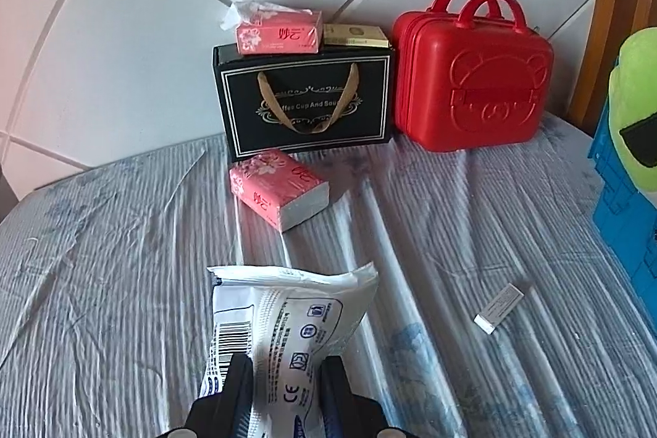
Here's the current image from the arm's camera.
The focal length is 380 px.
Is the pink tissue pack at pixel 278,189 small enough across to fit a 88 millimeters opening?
No.
